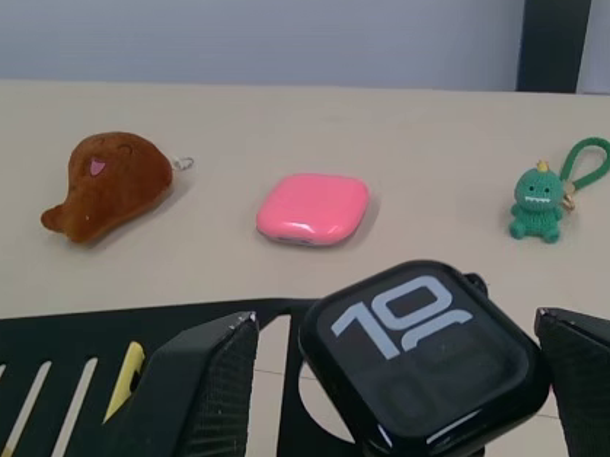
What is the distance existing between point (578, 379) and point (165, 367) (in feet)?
0.211

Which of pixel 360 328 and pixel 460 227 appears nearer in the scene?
pixel 360 328

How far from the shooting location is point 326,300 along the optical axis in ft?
0.361

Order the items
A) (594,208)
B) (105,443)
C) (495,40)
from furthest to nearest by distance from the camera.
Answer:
(495,40), (594,208), (105,443)

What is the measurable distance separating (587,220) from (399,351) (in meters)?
0.363

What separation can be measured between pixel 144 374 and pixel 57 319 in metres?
0.060

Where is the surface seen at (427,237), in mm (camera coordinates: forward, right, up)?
(411, 89, -7)

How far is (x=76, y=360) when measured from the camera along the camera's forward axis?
11.8cm

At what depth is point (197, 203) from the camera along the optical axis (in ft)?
1.596

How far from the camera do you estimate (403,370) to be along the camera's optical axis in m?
0.092

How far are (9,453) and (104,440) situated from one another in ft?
0.200

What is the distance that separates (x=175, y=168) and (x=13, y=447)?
1.446ft

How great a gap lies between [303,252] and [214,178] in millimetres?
142

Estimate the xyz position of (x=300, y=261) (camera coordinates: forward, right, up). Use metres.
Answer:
(0.408, -0.003, -0.024)

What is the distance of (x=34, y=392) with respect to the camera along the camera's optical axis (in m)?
0.126

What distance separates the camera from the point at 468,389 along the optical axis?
90mm

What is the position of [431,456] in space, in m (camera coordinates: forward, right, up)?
(0.082, 0.019, -0.034)

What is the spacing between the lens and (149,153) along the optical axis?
1.604 ft

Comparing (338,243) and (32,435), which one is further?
(338,243)

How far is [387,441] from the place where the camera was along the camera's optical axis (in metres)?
0.083

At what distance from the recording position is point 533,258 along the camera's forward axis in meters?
0.381

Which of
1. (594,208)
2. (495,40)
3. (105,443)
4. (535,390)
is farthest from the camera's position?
(495,40)

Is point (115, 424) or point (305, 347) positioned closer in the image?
point (115, 424)
